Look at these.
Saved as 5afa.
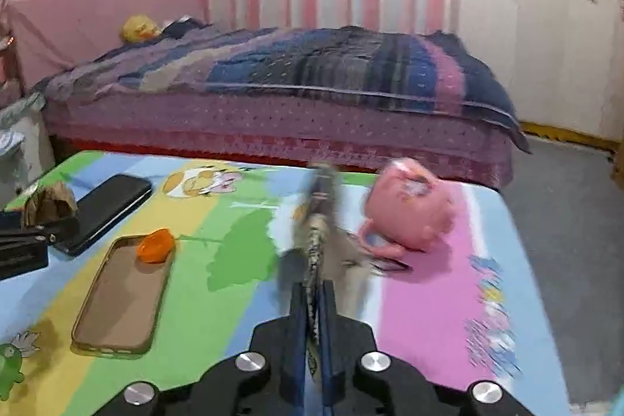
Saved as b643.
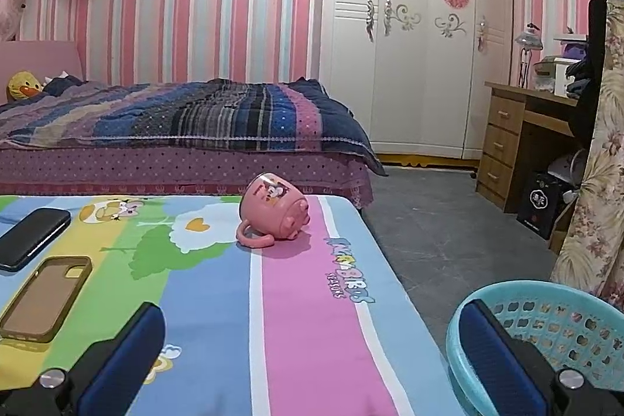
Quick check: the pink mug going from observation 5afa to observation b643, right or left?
left
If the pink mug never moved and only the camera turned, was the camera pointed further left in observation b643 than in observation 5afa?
no
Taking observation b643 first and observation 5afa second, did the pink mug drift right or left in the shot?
right
